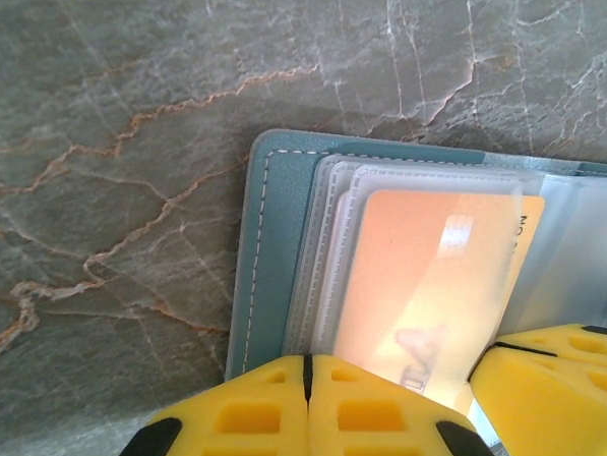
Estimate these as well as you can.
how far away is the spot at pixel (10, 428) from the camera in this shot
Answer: Around 7.8 cm.
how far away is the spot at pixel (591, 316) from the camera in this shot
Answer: Around 15.2 cm.
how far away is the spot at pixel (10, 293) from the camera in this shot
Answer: Around 7.0 cm.
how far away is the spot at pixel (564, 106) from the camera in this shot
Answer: Around 11.3 cm.
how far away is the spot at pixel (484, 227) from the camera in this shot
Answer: Around 9.7 cm.
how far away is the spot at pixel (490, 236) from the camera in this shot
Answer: Around 9.9 cm.
